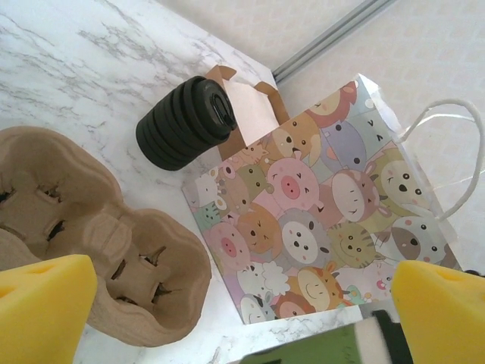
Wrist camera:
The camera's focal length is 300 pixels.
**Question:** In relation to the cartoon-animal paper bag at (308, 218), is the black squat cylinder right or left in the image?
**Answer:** Left.

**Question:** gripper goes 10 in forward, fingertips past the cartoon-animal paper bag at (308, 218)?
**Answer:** Yes.

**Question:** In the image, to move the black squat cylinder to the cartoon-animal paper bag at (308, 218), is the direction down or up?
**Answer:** Down.

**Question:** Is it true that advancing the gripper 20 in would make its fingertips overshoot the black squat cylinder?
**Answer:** Yes.

